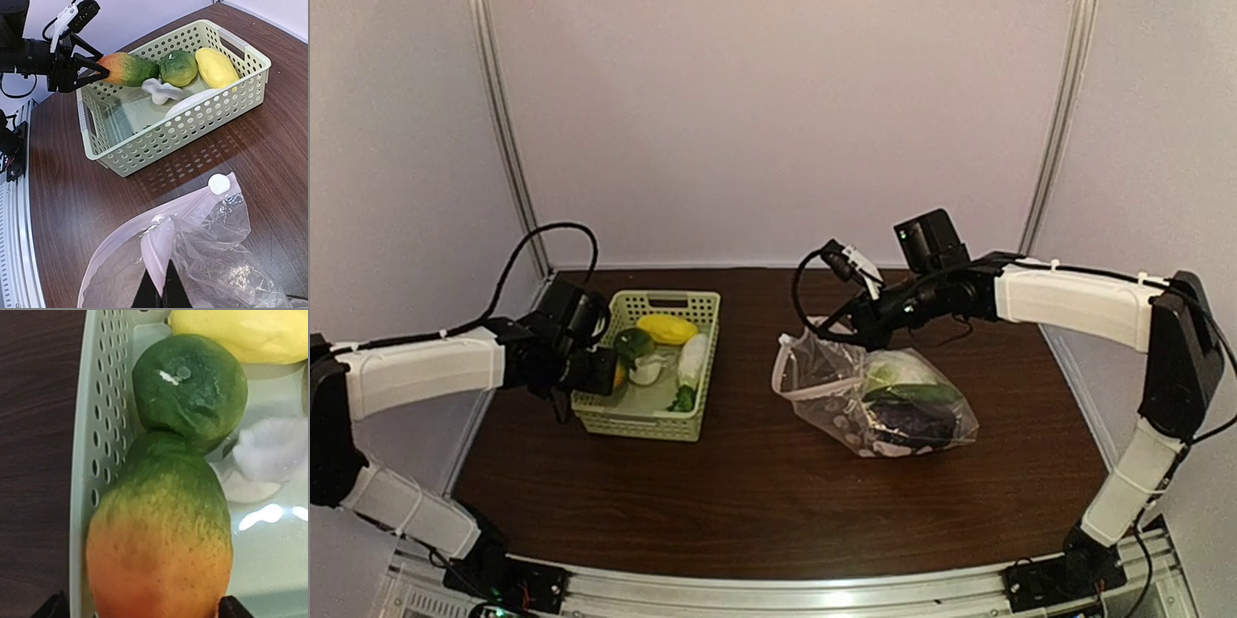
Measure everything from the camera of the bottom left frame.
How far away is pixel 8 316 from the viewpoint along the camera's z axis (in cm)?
28.2

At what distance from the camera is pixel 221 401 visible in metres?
0.159

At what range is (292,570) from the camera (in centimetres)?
17.6

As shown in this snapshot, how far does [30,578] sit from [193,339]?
0.675 ft

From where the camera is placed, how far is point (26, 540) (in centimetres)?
21.0

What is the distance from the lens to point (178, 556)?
0.299ft

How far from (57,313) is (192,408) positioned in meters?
0.205

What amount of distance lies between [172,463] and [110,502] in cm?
2.8

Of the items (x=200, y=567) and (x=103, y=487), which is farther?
(x=103, y=487)

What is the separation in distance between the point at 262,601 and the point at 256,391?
0.150 meters

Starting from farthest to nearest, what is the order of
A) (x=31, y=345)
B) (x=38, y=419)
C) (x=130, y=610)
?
1. (x=31, y=345)
2. (x=38, y=419)
3. (x=130, y=610)

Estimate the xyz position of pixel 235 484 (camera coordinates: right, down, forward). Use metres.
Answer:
(0.054, 0.013, 0.192)

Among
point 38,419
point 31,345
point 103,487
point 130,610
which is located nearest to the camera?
point 130,610

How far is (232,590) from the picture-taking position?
0.178 m

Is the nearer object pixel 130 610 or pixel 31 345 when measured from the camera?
pixel 130 610

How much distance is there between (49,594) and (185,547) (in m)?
0.152

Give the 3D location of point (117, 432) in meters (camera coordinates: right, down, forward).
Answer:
(-0.023, -0.019, 0.183)

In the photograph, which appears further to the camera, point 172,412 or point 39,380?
point 39,380

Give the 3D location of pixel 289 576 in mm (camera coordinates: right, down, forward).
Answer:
(91, 75, 175)

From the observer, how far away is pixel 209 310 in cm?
18.1

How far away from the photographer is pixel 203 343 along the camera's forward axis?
0.172m

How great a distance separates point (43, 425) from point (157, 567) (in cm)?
18.4

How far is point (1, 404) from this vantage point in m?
0.248
